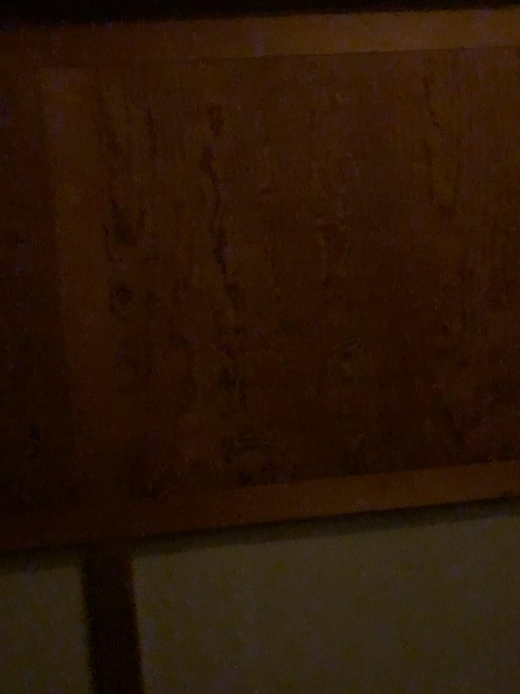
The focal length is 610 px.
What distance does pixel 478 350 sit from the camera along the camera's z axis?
5.45ft

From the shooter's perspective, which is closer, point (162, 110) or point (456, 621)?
point (162, 110)

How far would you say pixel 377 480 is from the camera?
1.64 metres

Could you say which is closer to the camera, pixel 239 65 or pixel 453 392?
pixel 239 65

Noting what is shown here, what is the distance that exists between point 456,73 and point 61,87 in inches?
40.6

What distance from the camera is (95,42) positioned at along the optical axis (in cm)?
150

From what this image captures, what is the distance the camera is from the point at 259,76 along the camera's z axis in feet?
5.10

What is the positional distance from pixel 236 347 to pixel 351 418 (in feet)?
1.19

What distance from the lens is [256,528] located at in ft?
5.33

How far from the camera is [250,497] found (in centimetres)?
160

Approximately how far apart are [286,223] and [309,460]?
63cm

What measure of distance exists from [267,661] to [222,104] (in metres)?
1.48

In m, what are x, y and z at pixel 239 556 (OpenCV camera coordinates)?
(-0.06, 0.56, 1.63)

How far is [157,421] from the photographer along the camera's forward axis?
61.4 inches

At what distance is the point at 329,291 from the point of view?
5.25 ft

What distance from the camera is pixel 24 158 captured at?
1.49 m

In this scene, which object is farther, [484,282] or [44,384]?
[484,282]

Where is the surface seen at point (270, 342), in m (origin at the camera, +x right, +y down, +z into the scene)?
(0.03, -0.01, 1.59)

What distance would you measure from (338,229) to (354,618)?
106cm

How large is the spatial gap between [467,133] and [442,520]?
1057 mm

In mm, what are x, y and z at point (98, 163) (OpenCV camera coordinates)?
(-407, -459, 1513)
